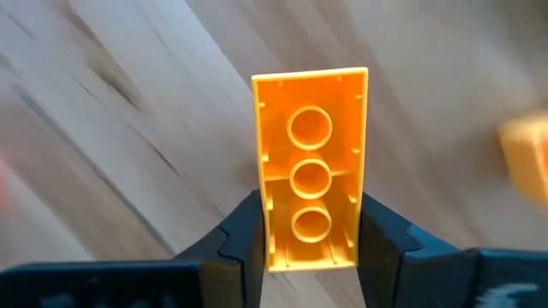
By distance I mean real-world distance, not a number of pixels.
Estimate the distance that separates pixel (229, 20) and pixel (28, 119). A rough figure will do. Tell me briefly.
=> Just about 12 centimeters.
What's the depth of pixel (229, 20) in this frame? A rough figure will do. Answer in a sentence.
=> Its depth is about 13 centimeters.
Find the distance between pixel (28, 119) and the camera. A rough figure will do. Answer in a sentence.
=> The depth is 15 centimeters.
